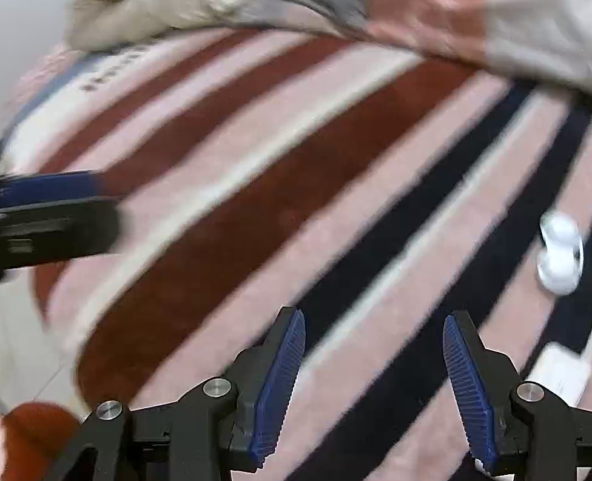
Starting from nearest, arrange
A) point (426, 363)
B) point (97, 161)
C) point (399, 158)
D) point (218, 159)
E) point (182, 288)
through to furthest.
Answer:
point (426, 363)
point (182, 288)
point (399, 158)
point (218, 159)
point (97, 161)

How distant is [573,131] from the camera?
273 millimetres

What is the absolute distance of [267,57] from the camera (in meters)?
0.417

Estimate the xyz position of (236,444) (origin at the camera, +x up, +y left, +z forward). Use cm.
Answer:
(-4.3, 1.4, 7.1)

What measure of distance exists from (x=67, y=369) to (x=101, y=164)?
217 millimetres

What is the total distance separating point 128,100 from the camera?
16.84 inches

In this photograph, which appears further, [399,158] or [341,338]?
[399,158]

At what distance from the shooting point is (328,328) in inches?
8.59

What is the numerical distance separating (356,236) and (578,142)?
23.5cm

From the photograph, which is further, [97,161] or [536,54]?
[97,161]

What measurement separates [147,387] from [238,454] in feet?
0.575

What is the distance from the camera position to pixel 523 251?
0.219m

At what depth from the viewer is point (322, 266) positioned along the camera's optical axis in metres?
0.243

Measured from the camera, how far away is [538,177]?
251 mm

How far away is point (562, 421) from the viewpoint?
2.22 inches

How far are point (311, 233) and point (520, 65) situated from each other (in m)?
0.291

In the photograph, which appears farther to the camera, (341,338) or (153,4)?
(153,4)

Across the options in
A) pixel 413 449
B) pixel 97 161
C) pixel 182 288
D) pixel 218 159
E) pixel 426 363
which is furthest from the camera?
pixel 97 161

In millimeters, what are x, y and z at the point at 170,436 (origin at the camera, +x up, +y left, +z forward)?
(-44, 30, 73)

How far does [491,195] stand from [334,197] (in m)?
0.119

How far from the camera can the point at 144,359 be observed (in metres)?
0.226

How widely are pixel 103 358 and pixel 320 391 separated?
0.516ft

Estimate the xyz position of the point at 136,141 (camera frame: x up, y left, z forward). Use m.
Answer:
(0.102, 0.175, 0.366)
